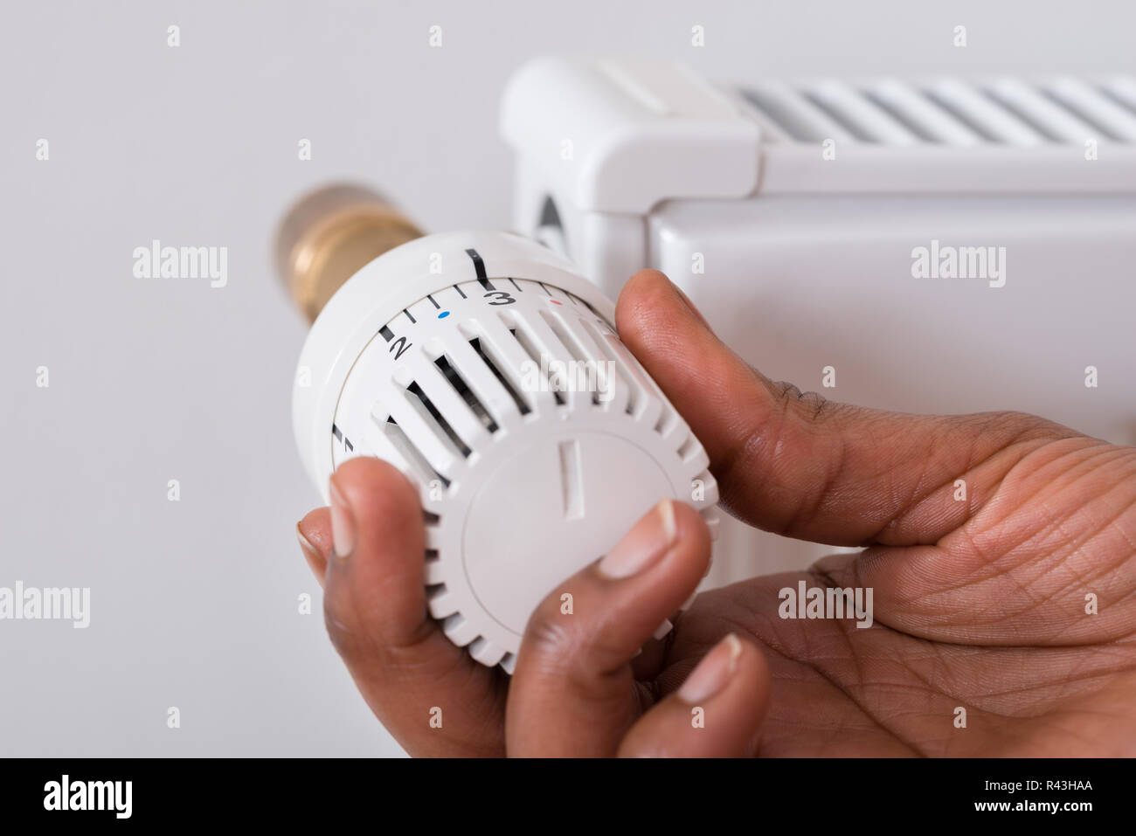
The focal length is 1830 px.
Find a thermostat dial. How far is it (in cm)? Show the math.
Location: (495, 420)
Edges: (370, 264), (659, 635)
Size in the image = √((659 - 370)² + (635 - 264)²) = 470 px
True size ≈ 7.0 cm
Distance = focal length · true size / size in the image = 1830 · 7.0 / 470 = 27.3 cm
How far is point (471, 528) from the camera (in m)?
0.265
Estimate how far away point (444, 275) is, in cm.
29.1
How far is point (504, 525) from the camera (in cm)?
26.5
